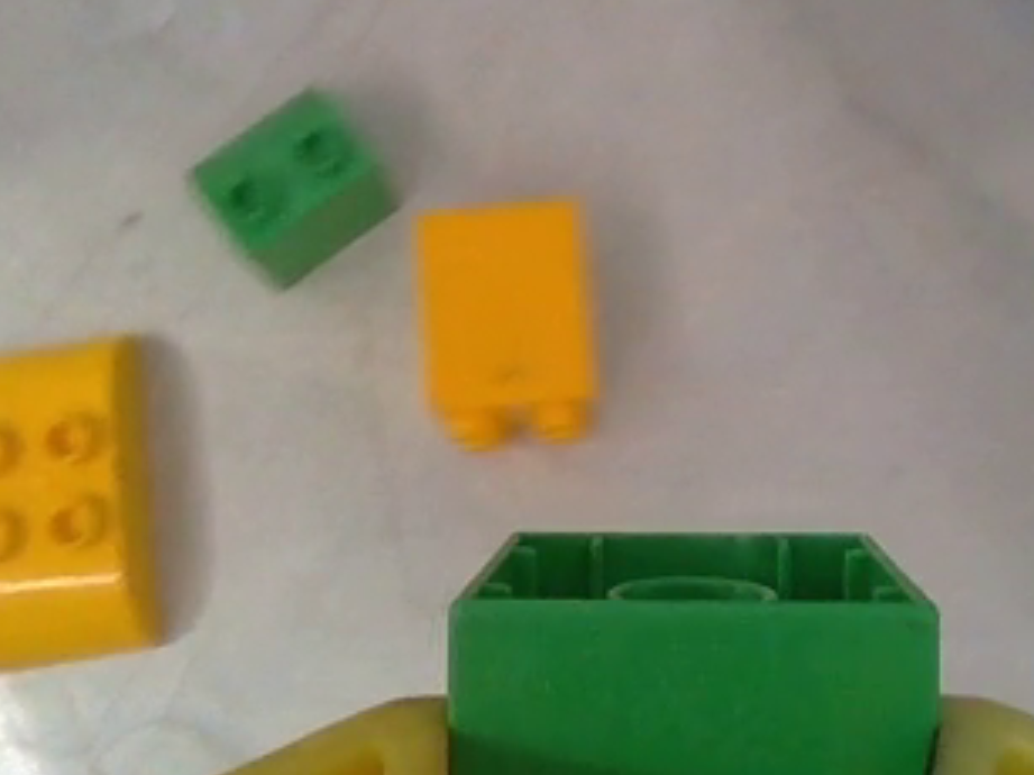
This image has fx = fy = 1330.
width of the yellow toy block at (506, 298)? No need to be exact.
3 centimeters
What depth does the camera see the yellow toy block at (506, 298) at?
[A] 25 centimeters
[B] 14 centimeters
[A] 25 centimeters
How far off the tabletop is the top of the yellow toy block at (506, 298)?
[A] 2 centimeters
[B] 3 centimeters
[B] 3 centimeters
